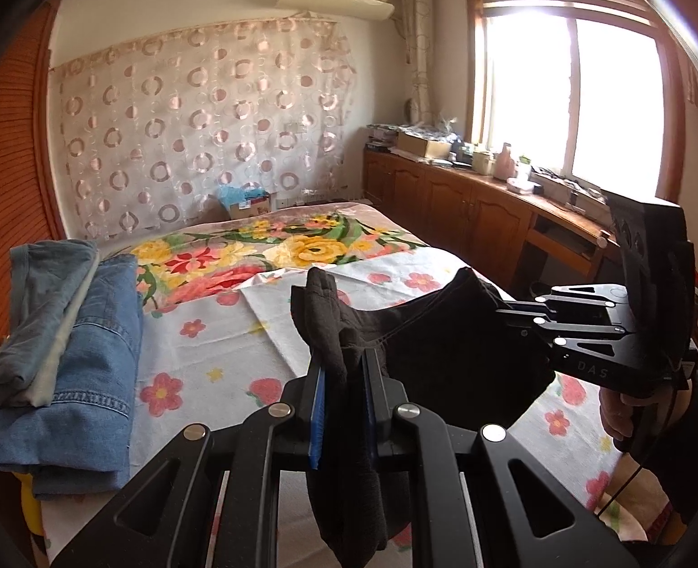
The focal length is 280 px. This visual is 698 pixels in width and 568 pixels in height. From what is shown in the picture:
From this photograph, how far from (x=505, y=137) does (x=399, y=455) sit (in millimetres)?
2039

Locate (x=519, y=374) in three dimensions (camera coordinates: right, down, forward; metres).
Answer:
(0.094, 0.049, 0.126)

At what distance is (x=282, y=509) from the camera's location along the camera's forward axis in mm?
146

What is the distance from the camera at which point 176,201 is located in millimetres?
1563

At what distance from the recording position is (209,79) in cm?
125.9

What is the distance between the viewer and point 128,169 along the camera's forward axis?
127.0 cm

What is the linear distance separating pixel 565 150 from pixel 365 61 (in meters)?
1.567

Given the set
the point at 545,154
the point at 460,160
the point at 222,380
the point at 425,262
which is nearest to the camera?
the point at 222,380

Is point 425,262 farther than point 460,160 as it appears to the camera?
No

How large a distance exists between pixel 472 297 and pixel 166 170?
1950mm

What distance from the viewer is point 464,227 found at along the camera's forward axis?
1.498 m

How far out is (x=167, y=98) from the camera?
1179 mm

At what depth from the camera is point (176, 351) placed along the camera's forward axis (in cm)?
26.6

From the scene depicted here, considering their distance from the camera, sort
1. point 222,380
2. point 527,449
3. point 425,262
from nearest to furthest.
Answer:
point 527,449 < point 222,380 < point 425,262

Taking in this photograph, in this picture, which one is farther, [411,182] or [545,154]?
[411,182]

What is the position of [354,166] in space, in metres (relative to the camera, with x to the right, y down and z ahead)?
(0.043, -0.944, 2.103)

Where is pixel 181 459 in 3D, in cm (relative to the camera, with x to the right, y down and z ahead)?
(-4.1, 4.2, 4.9)

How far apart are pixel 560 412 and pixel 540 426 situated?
0.123 feet

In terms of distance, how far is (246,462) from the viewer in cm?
5.1

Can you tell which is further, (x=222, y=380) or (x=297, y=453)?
(x=222, y=380)

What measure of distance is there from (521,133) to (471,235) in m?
0.823

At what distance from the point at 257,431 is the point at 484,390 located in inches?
4.62

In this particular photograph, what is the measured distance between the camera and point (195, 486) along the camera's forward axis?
43mm
